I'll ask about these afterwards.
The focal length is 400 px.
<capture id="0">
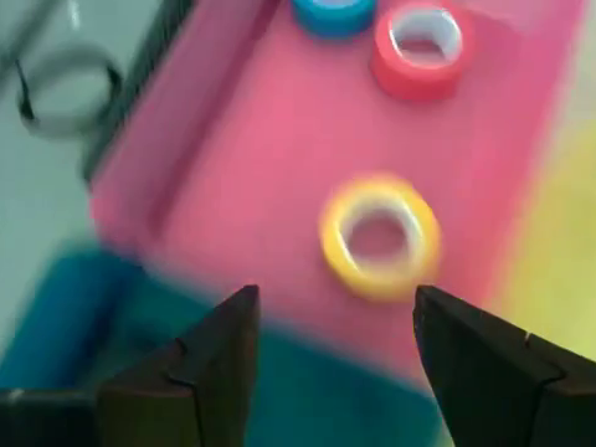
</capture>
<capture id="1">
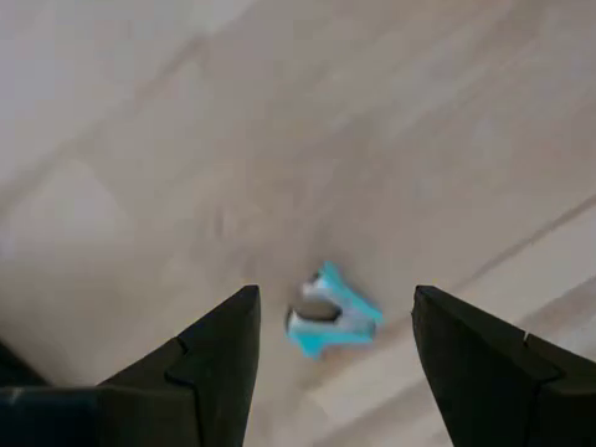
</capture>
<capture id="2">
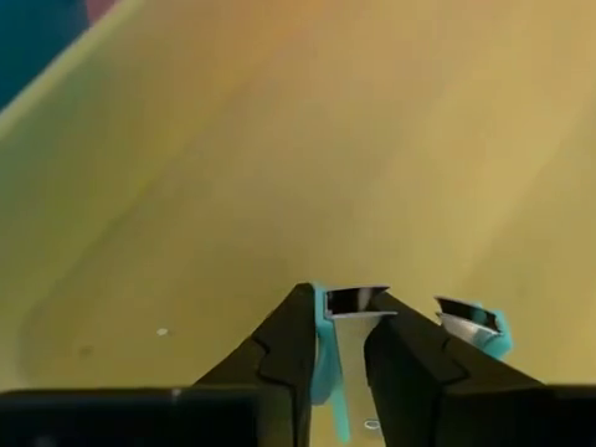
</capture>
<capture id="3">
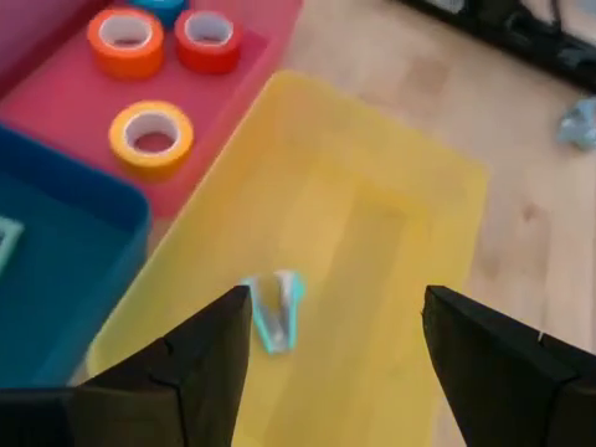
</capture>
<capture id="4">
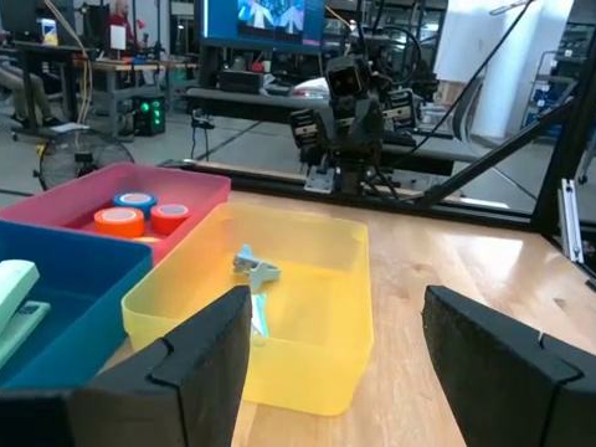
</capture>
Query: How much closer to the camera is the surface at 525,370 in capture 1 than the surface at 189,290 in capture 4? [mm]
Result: 348 mm
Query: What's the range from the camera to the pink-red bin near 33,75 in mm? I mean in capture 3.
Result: 334 mm
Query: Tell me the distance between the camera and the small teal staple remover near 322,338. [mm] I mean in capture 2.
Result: 89 mm
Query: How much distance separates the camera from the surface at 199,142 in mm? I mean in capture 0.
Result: 247 mm
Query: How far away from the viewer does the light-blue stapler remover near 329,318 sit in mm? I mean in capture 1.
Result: 224 mm
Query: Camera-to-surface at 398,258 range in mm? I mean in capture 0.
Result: 218 mm
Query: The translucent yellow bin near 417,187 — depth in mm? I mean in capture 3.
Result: 345 mm
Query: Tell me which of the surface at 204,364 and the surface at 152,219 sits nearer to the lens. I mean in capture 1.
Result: the surface at 204,364
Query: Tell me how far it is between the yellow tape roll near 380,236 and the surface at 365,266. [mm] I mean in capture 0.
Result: 30 mm
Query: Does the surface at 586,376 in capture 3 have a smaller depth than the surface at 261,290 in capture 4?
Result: yes
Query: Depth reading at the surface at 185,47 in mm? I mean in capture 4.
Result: 4662 mm
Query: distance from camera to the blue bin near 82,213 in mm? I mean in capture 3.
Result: 293 mm
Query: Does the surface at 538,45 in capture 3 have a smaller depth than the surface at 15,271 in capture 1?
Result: no
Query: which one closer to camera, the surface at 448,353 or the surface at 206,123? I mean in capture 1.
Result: the surface at 448,353
